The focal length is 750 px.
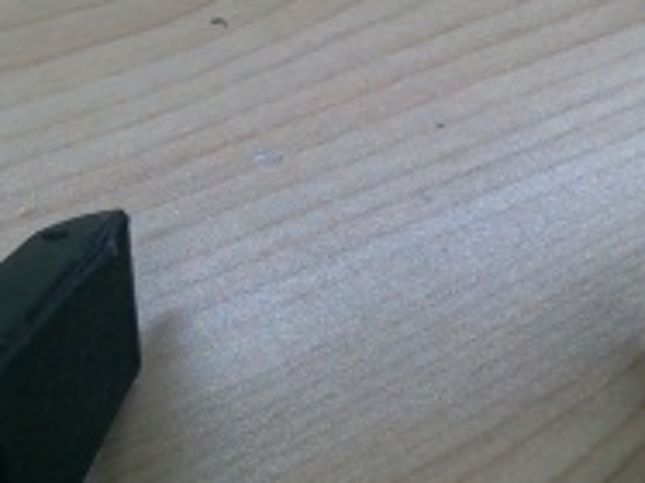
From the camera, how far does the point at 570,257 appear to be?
4.55 inches

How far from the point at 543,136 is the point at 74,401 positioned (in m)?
0.087

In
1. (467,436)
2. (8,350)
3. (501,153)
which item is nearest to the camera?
(8,350)

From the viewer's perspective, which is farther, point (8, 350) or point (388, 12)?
point (388, 12)

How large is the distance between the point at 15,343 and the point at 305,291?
0.054 metres

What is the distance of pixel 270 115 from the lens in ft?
0.415

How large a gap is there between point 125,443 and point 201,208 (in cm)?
3.7

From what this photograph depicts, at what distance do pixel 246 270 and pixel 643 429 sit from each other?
0.061m

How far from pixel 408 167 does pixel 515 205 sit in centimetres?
1.8

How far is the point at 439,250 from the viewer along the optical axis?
116 mm

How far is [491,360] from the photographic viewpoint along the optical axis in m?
0.108

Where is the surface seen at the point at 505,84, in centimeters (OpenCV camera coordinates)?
(3.2, -2.8, 13.0)

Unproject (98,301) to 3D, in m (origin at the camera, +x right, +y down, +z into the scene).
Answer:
(-0.024, 0.006, 0.080)

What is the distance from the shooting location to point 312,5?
0.452ft

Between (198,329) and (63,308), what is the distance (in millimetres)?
39

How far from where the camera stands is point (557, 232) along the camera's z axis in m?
0.117

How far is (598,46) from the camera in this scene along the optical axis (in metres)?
0.134

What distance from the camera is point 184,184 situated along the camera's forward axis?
121 mm

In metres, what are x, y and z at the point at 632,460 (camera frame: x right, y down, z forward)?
(0.042, 0.030, 0.102)

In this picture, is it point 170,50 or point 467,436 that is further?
point 170,50

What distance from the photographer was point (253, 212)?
119mm

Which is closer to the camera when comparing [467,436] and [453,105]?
[467,436]

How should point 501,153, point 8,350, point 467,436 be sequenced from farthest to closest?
point 501,153, point 467,436, point 8,350
